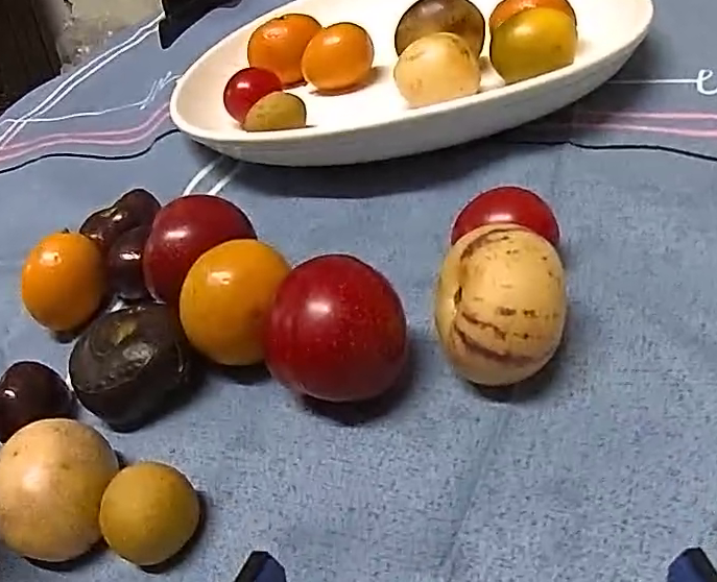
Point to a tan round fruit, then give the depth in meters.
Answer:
(50,488), 0.152 meters

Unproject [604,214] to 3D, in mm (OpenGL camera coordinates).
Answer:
(82, 28, -205)

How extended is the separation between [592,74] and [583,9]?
0.124m

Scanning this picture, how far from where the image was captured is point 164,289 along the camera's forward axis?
0.214 meters

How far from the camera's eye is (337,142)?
23.9 centimetres

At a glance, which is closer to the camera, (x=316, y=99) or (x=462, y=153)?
(x=462, y=153)

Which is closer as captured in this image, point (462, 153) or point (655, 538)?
point (655, 538)

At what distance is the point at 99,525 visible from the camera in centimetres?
15.1

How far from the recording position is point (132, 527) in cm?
14.4

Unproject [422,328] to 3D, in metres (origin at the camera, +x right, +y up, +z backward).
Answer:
(0.019, -0.011, -0.191)

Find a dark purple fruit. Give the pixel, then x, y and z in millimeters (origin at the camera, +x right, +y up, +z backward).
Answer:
(128,362), at (-71, -19, -187)

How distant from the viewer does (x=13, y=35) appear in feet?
4.627

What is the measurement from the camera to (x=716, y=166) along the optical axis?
8.28 inches

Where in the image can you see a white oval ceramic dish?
[593,57]

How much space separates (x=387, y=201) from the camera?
0.249 metres

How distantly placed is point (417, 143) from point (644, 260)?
98 mm

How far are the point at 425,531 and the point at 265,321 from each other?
0.068m

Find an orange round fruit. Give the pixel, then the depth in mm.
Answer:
(233, 298), 179 mm

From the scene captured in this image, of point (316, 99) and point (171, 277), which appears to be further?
point (316, 99)

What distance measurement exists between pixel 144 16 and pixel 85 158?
1.290m

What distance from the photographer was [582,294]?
0.180 metres

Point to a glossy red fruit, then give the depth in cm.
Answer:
(336, 329), 15.5 cm

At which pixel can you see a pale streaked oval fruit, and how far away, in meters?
(500, 307), 0.145 meters
